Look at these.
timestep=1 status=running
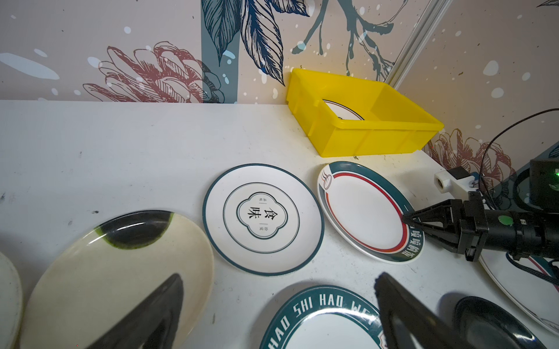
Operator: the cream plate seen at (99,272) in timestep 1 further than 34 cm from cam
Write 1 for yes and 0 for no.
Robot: 0
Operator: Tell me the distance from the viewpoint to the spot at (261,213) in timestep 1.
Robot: About 30.4 cm
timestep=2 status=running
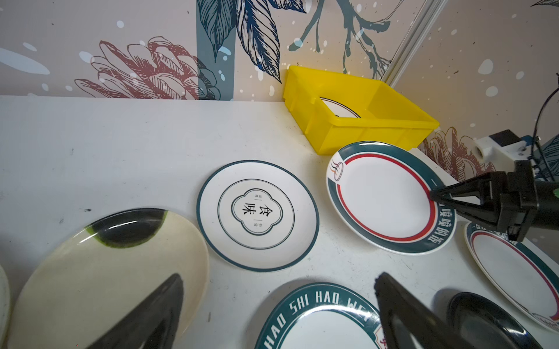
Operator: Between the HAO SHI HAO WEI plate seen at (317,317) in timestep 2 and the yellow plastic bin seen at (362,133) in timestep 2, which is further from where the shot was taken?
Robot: The yellow plastic bin
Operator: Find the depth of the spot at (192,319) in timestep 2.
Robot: About 18.6 cm
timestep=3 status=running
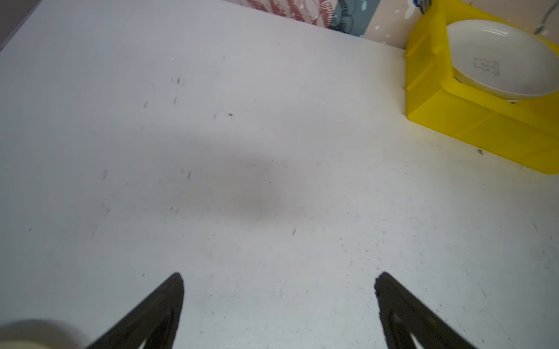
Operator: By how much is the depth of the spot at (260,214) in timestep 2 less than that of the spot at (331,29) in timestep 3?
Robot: 15.7 cm
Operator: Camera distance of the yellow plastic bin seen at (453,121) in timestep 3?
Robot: About 35.5 cm
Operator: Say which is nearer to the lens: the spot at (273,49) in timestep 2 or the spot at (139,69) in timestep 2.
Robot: The spot at (139,69) in timestep 2
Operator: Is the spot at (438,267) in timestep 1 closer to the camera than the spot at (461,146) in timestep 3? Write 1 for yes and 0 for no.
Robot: 1
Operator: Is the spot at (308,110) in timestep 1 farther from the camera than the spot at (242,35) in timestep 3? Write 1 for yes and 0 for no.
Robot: 1
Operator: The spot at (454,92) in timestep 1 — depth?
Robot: About 57.4 cm
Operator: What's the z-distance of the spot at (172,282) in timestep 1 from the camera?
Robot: About 8.6 cm
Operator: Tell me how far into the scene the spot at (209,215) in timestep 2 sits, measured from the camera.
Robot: About 27.2 cm
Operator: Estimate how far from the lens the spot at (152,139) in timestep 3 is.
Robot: About 27.3 cm
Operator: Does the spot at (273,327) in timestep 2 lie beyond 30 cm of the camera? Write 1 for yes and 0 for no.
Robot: 0
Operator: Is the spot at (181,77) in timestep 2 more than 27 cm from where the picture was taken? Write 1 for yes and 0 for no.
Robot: 1
